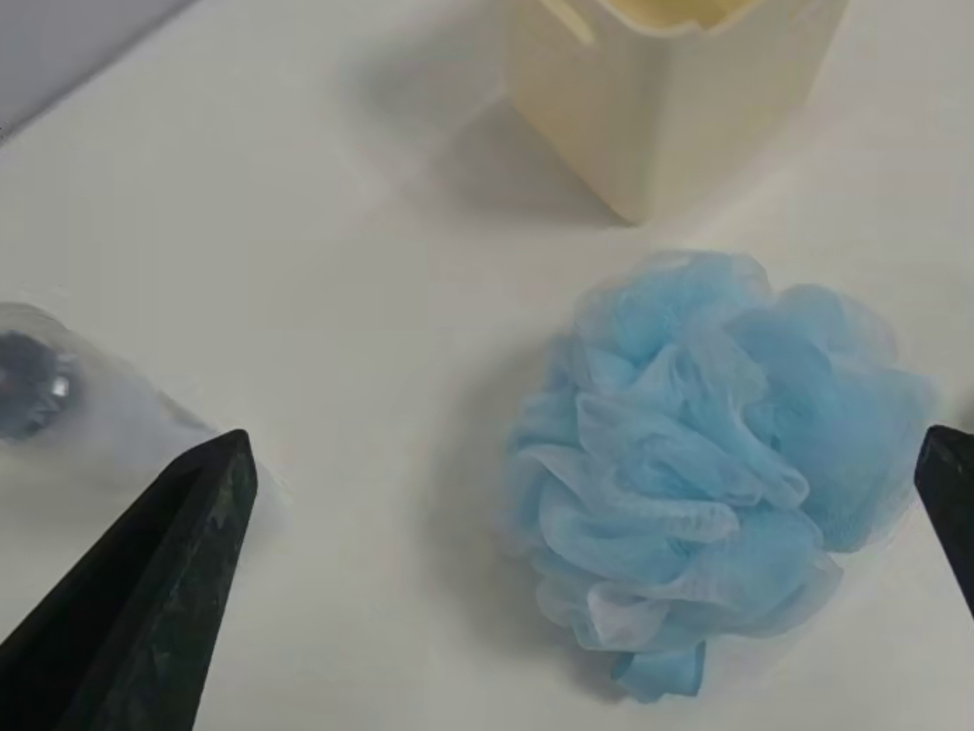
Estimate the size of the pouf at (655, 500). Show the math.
Physical size ≈ 13.8 cm
Opposite edges: (549, 616), (843, 298)
Size in pixels = √((843 - 549)² + (616 - 298)²) = 433 px
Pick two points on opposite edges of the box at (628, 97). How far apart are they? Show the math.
Physical size ≈ 12.6 cm
Opposite edges: (508, 97), (807, 97)
Size in pixels = 807 - 508 = 299 px
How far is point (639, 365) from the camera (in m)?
0.281
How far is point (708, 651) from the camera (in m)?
0.347
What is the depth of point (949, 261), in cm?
37.9
